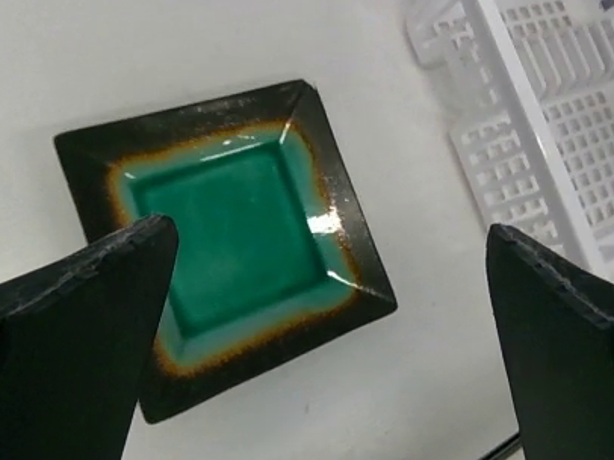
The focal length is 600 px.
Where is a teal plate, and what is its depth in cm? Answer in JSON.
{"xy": [279, 274], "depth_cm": 45.9}
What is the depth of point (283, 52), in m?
0.537
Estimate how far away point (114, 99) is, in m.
0.463
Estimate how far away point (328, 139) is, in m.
0.496
